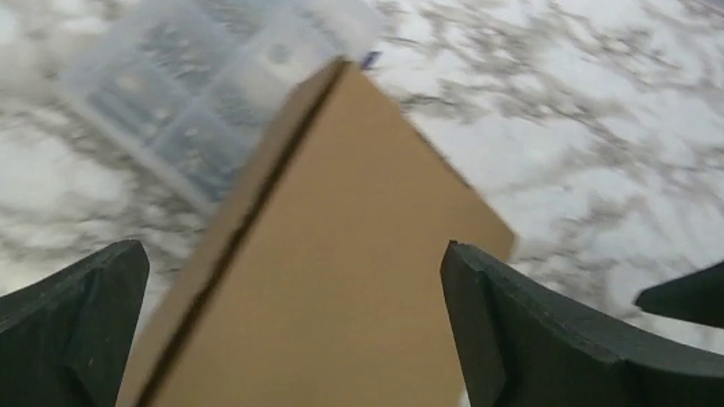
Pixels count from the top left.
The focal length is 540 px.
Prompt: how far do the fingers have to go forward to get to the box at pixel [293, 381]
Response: Close to 1.2 cm.

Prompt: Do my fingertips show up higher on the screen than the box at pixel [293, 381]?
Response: Yes.

